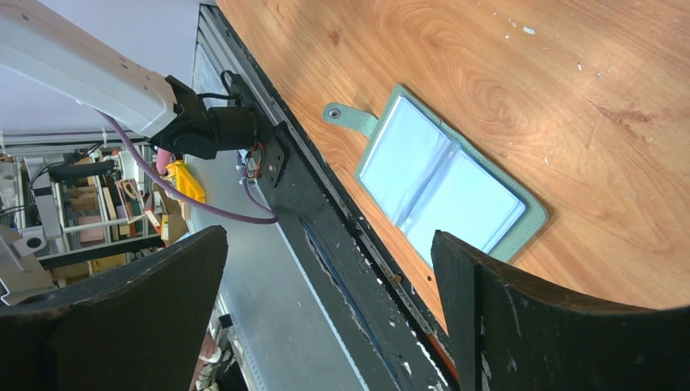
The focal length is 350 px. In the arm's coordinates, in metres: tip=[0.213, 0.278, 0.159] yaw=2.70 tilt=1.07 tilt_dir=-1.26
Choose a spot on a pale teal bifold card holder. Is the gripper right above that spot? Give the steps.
Pale teal bifold card holder: at (434, 185)
Going straight down, the gripper lands at: (496, 195)
Error right in the picture ≈ -0.051 m
Error up in the picture ≈ 0.001 m
Picture right, in the arm's axes = (cos(yaw), sin(yaw)) = (cos(2.70), sin(2.70)) = (-0.904, 0.427)
Picture up, in the arm's axes = (-sin(yaw), cos(yaw)) = (-0.427, -0.904)
Move = error right · picture right + error up · picture up = -0.051 · (-0.904, 0.427) + 0.001 · (-0.427, -0.904) = (0.046, -0.023) m
Target = tip + move = (0.213, 0.278) + (0.046, -0.023) = (0.259, 0.255) m
Distance to move = √(0.046² + (-0.023)²) = 0.051 m
Lined up (within 0.02 m)? 0.051 ≥ 0.02, so no
